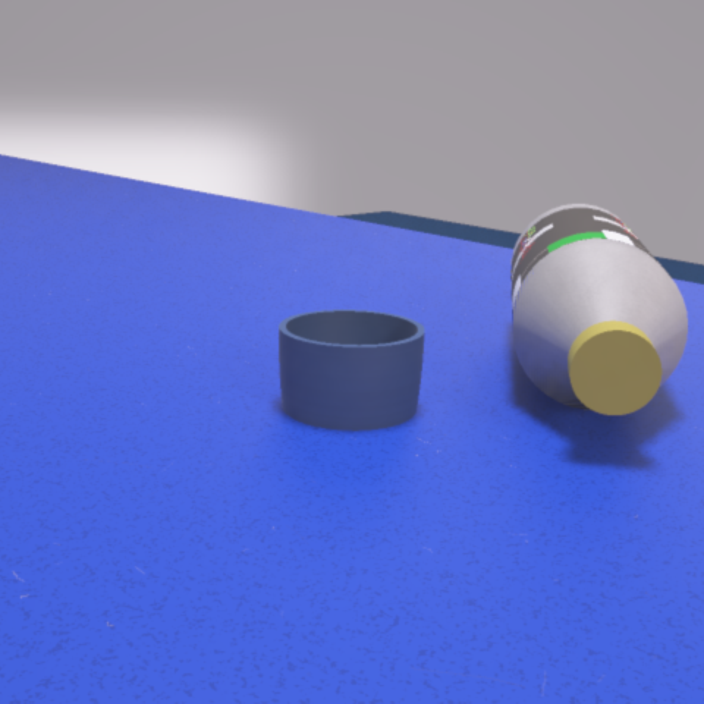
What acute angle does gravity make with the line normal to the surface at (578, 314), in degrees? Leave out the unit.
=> 49
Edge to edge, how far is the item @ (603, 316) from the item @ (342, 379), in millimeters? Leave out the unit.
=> 37
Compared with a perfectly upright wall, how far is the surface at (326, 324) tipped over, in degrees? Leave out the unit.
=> 0
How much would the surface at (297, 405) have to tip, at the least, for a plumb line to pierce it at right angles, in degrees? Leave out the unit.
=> 84
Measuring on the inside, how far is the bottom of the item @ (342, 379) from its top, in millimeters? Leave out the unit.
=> 26
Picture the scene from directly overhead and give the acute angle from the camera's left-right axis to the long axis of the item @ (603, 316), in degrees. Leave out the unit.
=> 81
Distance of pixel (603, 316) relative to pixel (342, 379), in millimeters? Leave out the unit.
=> 96
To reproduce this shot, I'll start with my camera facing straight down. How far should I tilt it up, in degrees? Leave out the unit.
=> 74
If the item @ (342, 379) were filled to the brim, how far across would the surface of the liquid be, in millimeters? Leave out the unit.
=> 52
